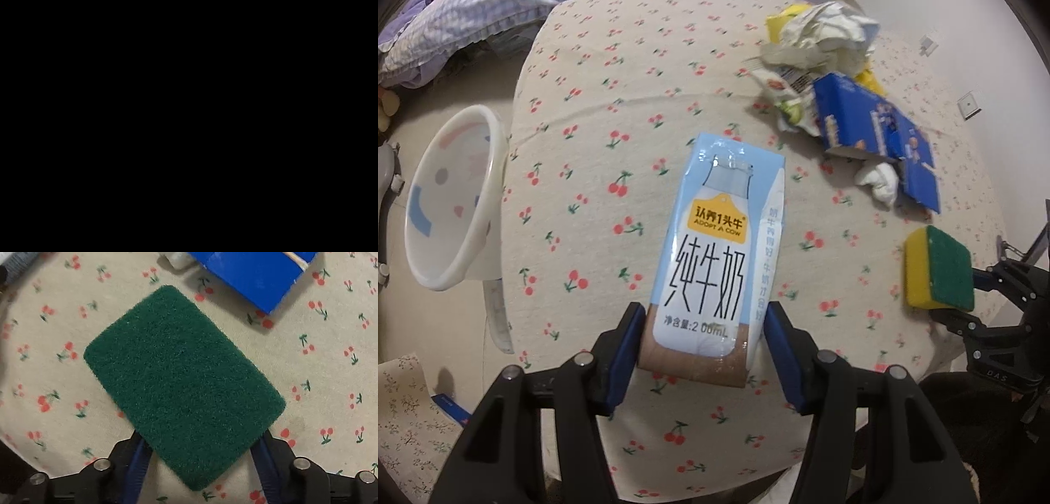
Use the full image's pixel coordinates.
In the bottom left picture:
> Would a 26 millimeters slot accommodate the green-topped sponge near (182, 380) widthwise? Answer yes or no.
No.
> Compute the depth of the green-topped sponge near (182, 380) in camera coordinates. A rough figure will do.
The depth is 97 millimeters.
